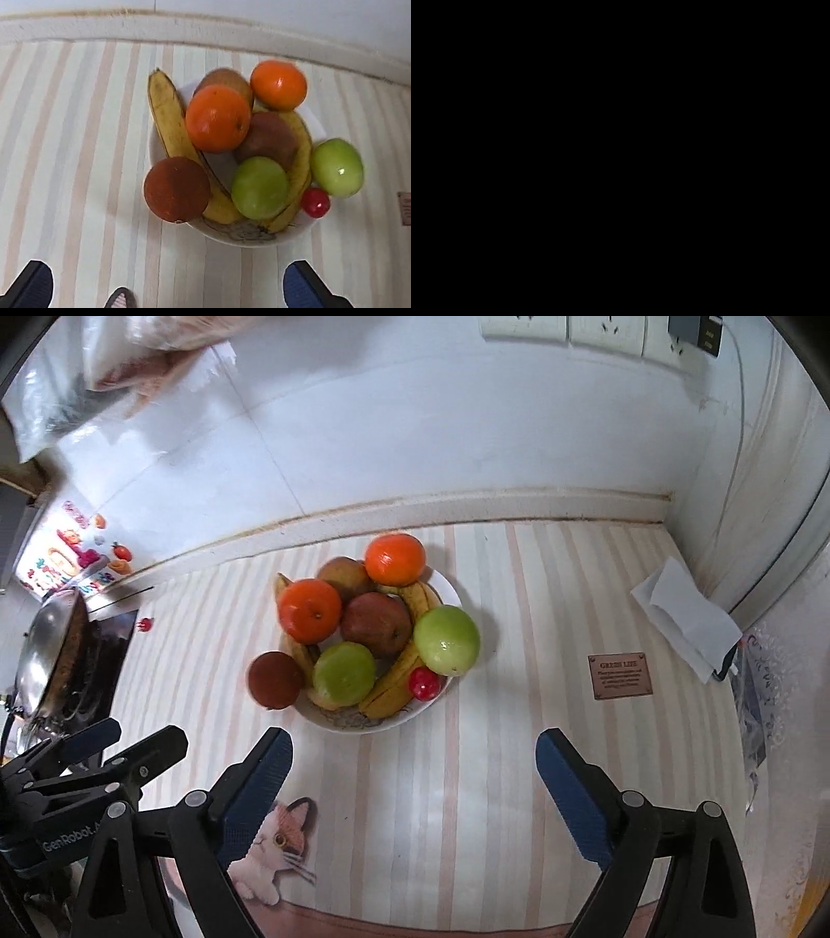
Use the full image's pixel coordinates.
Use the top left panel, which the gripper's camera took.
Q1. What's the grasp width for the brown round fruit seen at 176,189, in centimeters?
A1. Approximately 5.5 centimeters

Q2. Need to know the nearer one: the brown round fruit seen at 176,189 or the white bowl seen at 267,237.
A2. The brown round fruit

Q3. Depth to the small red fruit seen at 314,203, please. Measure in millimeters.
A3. Approximately 284 millimeters

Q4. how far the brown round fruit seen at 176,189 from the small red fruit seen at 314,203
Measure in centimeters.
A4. Approximately 14.3 centimeters

